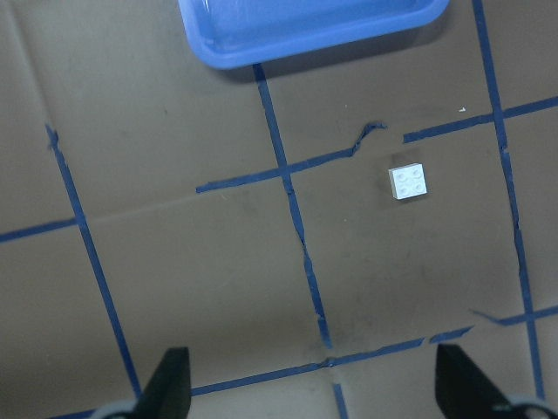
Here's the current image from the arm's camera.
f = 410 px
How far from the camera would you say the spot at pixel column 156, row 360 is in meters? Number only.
0.491
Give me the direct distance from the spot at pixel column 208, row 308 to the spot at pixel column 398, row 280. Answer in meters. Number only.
0.224
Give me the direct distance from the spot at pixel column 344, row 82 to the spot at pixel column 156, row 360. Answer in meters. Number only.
0.391
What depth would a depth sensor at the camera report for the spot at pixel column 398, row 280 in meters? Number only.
0.469
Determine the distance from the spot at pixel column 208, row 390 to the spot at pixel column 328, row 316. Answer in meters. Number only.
0.173
